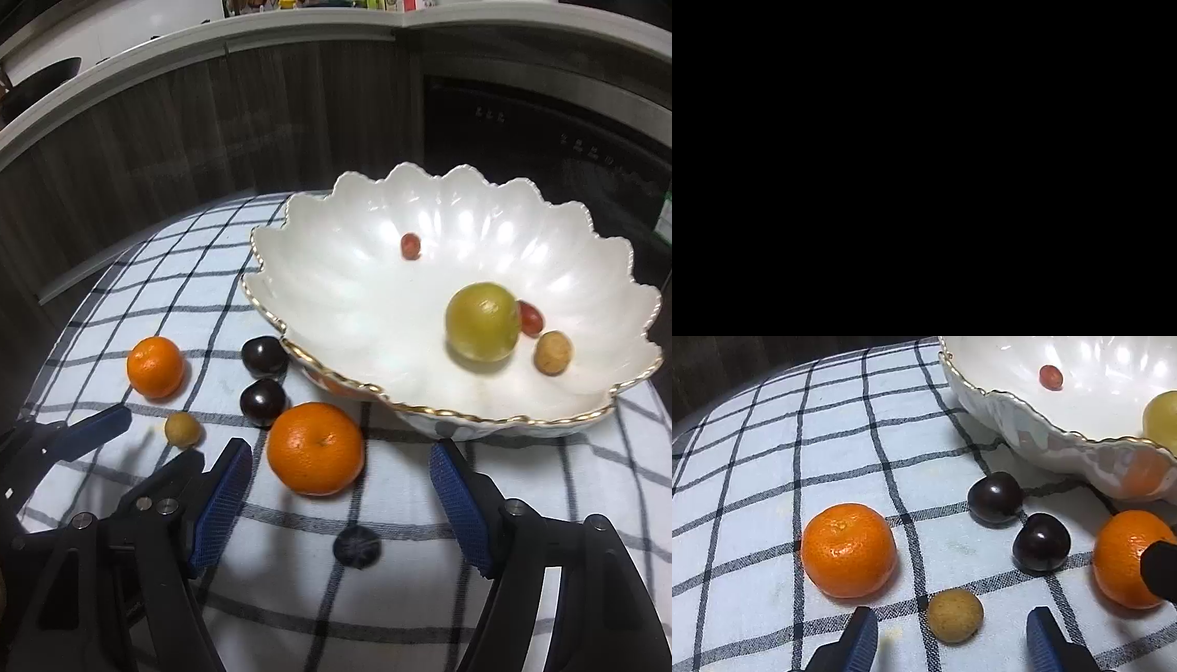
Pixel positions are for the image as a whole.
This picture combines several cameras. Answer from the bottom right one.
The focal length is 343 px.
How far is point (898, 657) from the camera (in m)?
0.136
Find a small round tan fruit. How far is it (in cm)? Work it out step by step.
Position in the image: (955, 615)
Endpoints: (927, 627), (982, 604)
Apparent size = sqrt((982 - 927)^2 + (627 - 604)^2) = 60 px
Physical size: about 2.4 cm
Distance = focal length * physical size / apparent size = 343 * 2.4 / 60 = 13.7 cm
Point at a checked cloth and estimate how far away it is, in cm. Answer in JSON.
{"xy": [760, 459], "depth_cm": 23.2}
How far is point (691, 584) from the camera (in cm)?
15.7
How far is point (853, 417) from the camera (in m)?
0.266
